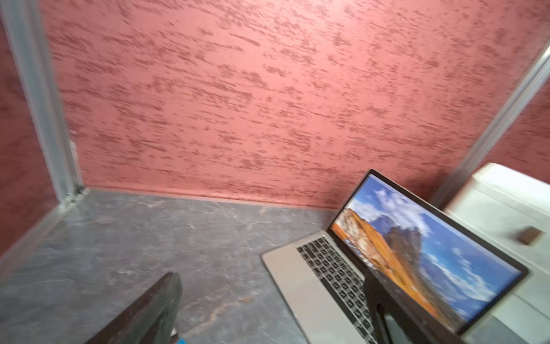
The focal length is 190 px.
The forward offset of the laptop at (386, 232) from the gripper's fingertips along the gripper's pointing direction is 27.5 cm.
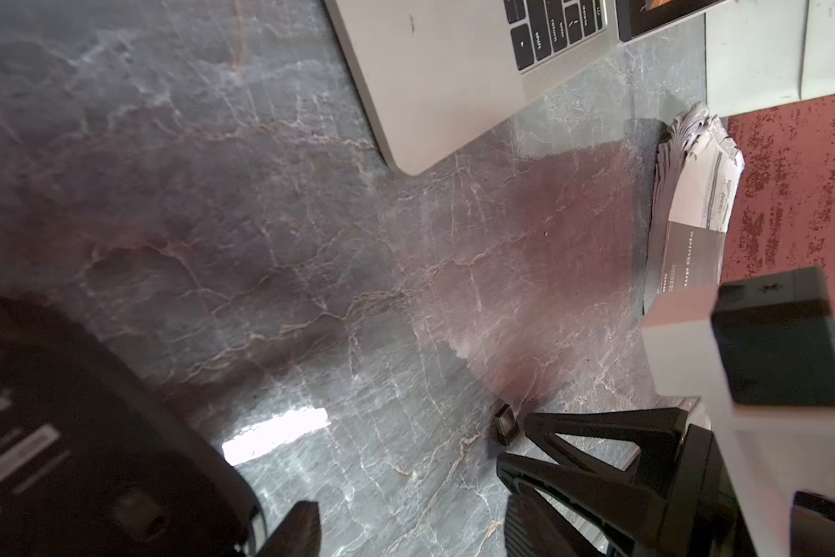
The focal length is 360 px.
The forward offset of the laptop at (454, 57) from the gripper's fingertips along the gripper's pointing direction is 11.5 cm.
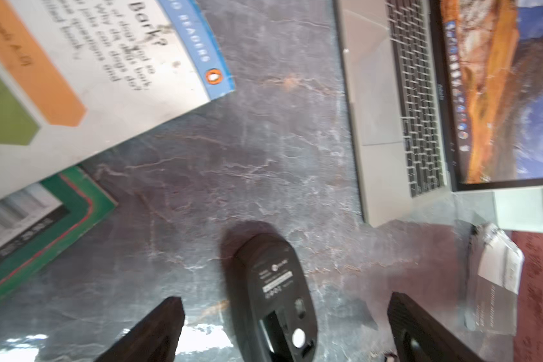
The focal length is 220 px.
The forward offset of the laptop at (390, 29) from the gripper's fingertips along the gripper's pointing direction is 26.9 cm.
